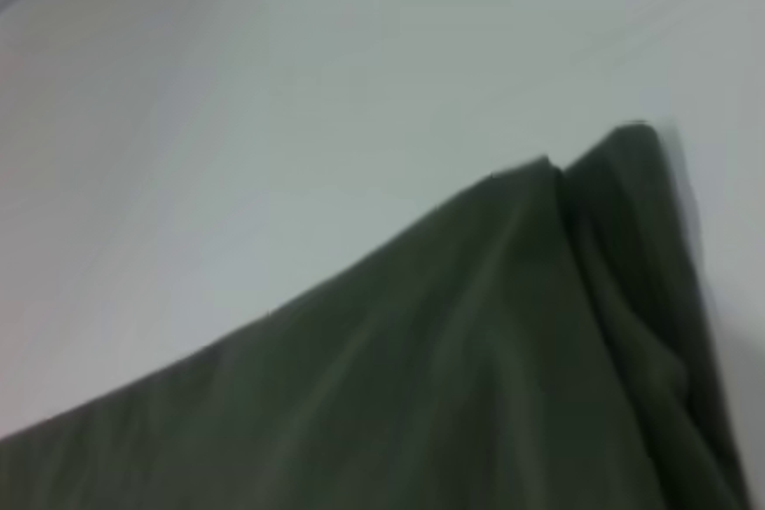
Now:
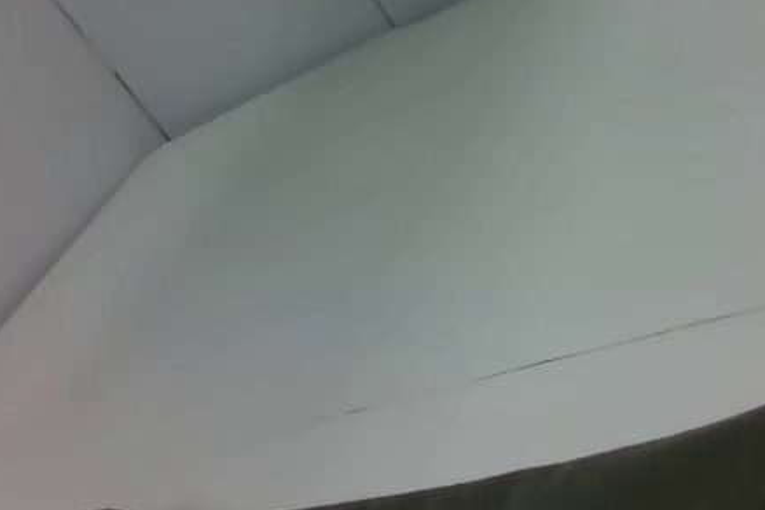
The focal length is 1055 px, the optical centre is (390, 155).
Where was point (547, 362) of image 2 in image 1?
[257, 229]
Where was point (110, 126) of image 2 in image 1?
out of view
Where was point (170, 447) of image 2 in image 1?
out of view
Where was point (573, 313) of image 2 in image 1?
[280, 178]
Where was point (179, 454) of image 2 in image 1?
out of view
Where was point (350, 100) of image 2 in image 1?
[71, 15]
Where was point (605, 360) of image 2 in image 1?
[307, 215]
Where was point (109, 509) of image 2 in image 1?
out of view
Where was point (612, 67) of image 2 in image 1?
out of view
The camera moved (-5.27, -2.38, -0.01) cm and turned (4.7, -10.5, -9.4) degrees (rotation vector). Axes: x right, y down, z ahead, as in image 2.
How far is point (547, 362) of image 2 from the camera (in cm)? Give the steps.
In image 1: (257, 229)
Lens distortion: small
Corrected for the turn = (257, 229) rotated by (-4.7, 10.5, 9.4) degrees = (433, 309)
Parallax in x = 433 - 547 = -114 px
Pixels from centre = 433 - 390 = 43 px
Depth = (focal length * move right - pixels from centre * move ahead) / parallax = (1055 * (-5.27) - 43 * (-0.01)) / (-114) = (-5559.85 - (-0.43)) / (-114) = -5559.42 / (-114) = 48.8 cm
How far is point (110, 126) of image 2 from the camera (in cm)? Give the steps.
In image 1: out of view, so can't triangulate
Estimated depth ≈ 128.8 cm
